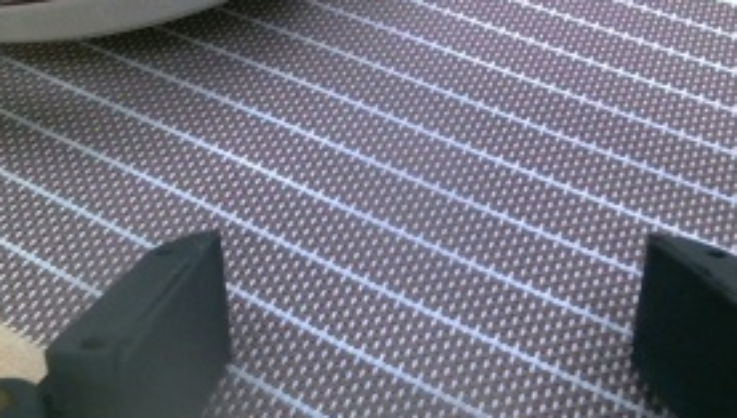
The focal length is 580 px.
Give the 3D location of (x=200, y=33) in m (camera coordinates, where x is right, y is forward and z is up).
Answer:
(-0.042, 0.148, 0.044)

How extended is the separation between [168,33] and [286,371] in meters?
0.093

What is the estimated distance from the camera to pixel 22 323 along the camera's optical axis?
4.23 inches

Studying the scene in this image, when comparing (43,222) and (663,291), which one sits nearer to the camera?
(663,291)

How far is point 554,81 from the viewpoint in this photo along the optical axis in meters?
0.137

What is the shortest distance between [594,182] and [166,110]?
0.317 ft

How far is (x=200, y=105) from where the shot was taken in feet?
0.443

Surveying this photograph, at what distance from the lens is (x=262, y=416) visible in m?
0.098

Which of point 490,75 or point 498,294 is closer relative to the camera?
point 498,294

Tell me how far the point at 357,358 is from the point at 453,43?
3.25 inches

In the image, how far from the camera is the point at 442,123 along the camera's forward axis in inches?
5.16

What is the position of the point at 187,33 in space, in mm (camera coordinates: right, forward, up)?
(-45, 148, 44)

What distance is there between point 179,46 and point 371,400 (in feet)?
0.324

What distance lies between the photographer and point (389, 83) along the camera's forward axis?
13.8cm

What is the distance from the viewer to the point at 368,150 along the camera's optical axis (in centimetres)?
12.7

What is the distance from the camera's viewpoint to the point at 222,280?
0.088 meters

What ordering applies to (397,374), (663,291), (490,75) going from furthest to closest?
(490,75) → (397,374) → (663,291)

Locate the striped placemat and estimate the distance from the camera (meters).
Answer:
(562, 142), 0.128 meters
